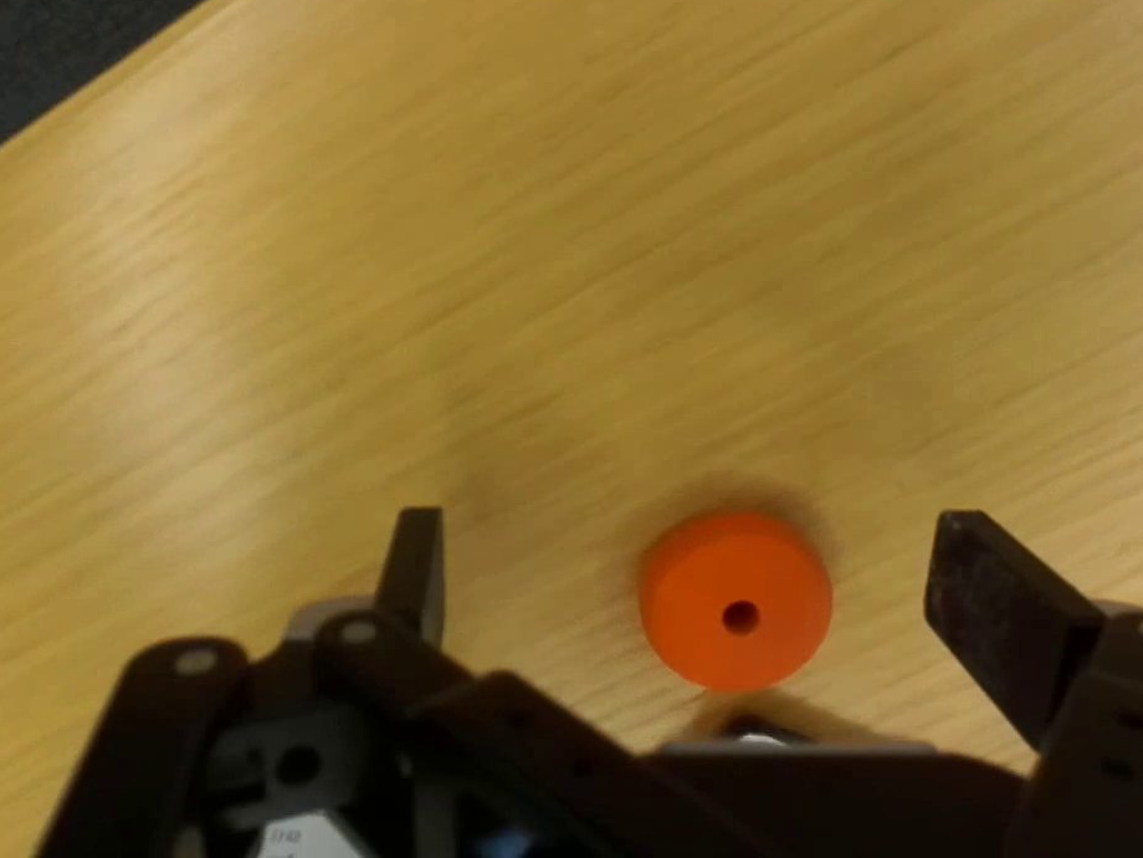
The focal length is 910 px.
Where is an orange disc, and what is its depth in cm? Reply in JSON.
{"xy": [732, 580], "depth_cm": 17.3}
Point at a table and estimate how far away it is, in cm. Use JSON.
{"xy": [466, 275], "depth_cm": 16.5}
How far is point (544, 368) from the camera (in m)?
0.17
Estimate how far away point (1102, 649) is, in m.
0.11
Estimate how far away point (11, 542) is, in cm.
18.4
